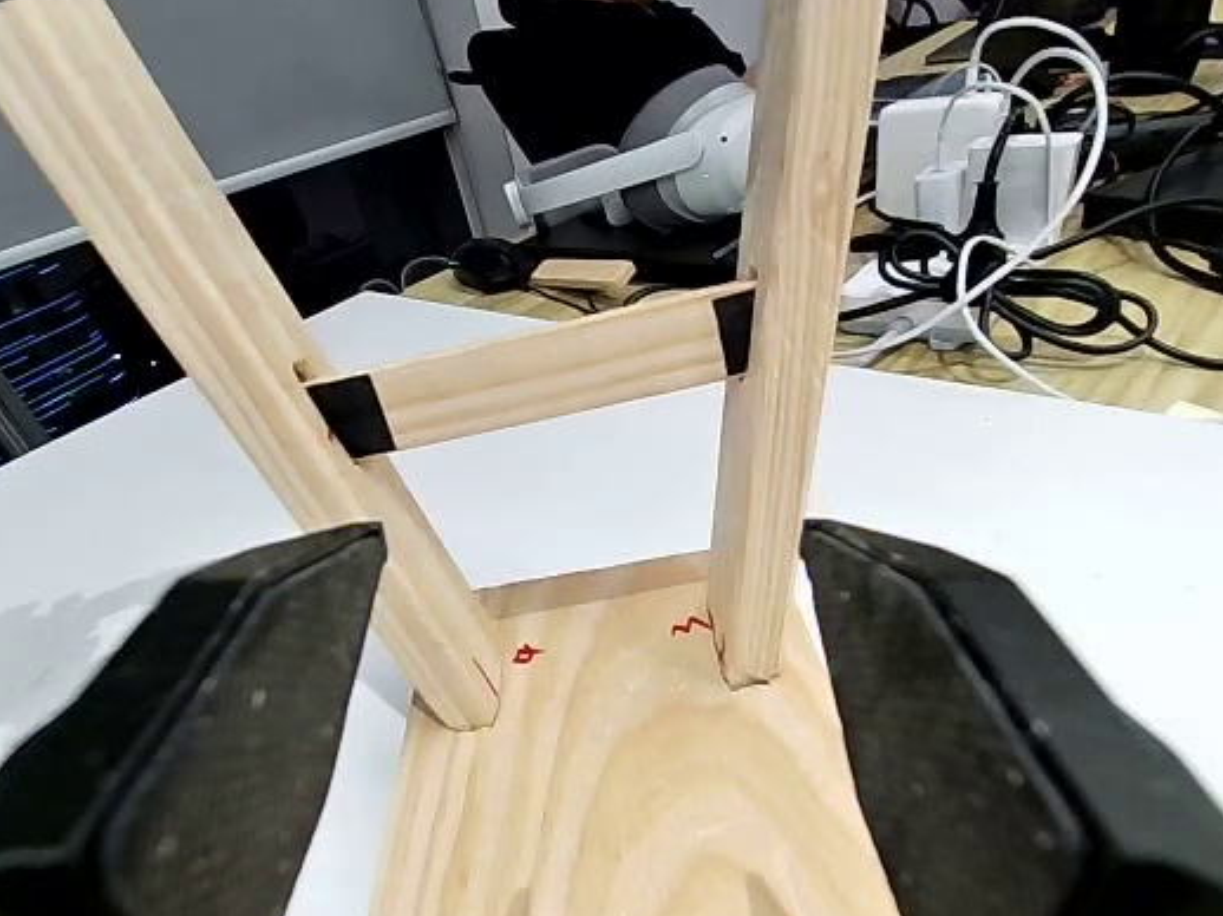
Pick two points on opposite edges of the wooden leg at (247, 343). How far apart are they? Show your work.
Physical size ≈ 20.4 cm
Opposite edges: (15, 0), (494, 708)
Apparent size = √((494 − 15)² + (708 − 0)²) = 855 px
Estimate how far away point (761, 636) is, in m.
0.22
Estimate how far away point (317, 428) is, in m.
0.18
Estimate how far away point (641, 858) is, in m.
0.19
